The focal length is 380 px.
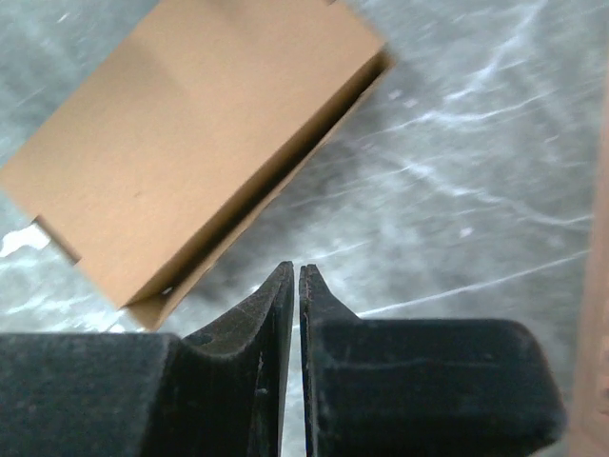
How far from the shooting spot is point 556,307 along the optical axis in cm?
22.5

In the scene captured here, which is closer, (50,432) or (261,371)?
(50,432)

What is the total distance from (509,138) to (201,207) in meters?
0.18

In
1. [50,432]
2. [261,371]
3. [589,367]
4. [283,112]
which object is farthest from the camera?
[589,367]

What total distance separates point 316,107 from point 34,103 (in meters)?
0.19

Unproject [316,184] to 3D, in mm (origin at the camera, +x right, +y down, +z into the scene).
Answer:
(3, -25, 228)

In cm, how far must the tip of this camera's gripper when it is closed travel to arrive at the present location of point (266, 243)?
8.4

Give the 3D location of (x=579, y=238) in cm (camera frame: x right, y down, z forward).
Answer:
(16.1, 0.8, 22.3)

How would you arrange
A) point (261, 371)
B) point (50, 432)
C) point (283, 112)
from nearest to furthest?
1. point (50, 432)
2. point (261, 371)
3. point (283, 112)

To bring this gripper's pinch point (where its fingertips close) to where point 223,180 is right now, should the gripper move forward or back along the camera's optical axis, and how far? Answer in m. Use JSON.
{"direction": "forward", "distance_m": 0.027}

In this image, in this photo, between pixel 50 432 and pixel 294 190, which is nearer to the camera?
pixel 50 432

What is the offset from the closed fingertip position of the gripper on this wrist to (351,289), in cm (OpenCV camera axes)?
(2.7, 2.2, 7.9)

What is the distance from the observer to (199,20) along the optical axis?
0.575 ft

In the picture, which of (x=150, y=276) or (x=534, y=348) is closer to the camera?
(x=534, y=348)

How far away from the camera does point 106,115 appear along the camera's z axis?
0.584ft

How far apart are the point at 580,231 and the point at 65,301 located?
12.69 inches

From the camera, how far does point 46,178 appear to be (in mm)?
179

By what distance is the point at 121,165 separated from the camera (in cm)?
17.8

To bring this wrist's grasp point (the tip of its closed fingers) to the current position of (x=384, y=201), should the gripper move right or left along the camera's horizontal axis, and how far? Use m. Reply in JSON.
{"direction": "right", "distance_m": 0.047}

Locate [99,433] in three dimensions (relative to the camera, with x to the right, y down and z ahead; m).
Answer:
(-0.017, 0.017, 0.029)

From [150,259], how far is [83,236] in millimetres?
35

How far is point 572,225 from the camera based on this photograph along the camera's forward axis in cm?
22.3

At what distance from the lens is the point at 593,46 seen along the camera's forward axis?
0.22m

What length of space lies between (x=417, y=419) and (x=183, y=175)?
0.17 metres

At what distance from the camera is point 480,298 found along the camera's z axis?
8.91 inches

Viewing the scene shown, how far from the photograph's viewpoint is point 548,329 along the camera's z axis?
226mm

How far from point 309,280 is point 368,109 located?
13.5cm
